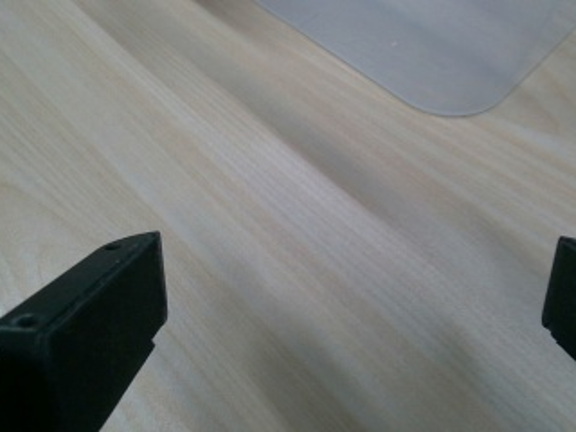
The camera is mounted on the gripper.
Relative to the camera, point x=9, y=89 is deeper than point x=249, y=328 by 5.4 centimeters.
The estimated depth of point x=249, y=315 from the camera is 12.8 centimeters.
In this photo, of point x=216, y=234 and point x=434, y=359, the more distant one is point x=216, y=234.
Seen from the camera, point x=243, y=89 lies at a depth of 16.9 centimeters.
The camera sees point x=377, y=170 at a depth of 14.6 centimeters.
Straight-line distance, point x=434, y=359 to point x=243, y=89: 12.8 centimeters.
